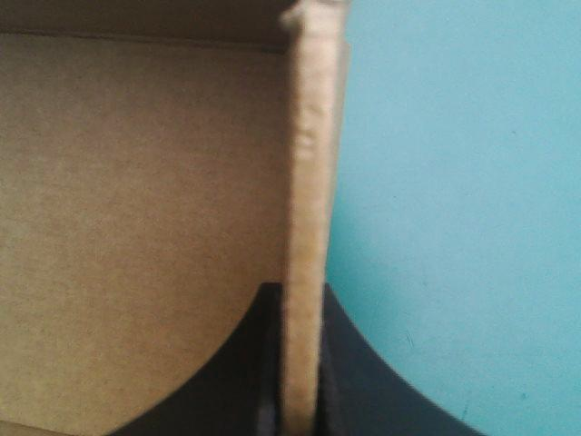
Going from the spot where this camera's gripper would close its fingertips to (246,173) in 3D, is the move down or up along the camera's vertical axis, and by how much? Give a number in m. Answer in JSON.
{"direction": "up", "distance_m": 0.041}

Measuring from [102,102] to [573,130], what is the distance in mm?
284

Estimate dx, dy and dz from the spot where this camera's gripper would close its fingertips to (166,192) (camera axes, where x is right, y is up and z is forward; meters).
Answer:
(-0.047, 0.034, 0.044)

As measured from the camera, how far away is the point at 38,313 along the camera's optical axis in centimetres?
17.8

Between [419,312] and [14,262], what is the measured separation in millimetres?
230

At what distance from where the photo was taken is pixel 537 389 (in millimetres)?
278

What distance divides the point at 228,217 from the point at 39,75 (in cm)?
8.5

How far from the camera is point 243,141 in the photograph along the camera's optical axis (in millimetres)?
163

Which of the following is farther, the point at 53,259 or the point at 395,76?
the point at 395,76

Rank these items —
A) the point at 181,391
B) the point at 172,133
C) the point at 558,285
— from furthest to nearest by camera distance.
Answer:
the point at 558,285, the point at 172,133, the point at 181,391

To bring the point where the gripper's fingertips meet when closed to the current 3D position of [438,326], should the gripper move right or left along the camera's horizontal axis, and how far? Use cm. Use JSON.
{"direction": "right", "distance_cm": 9.4}

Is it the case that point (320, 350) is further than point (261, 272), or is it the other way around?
point (261, 272)

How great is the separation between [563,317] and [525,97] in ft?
0.470

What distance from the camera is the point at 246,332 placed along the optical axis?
3.59 inches

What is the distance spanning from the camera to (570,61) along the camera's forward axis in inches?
11.82

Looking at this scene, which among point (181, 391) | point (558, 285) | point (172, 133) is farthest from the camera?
point (558, 285)

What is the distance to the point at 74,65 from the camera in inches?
6.36

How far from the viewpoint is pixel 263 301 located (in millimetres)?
105

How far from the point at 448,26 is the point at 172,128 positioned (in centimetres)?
23.6

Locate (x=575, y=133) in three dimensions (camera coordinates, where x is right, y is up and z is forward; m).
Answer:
(0.185, 0.041, 0.294)

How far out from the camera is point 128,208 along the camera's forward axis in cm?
16.8

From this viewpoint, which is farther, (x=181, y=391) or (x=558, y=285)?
(x=558, y=285)

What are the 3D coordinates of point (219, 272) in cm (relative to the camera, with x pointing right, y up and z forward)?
(-2.7, -2.9, 17.1)

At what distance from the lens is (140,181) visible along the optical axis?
0.546 feet

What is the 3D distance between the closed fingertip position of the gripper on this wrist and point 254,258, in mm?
51

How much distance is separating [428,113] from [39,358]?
26.6 centimetres

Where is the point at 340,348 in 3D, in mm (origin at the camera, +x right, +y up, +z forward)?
(10, -29, 86)
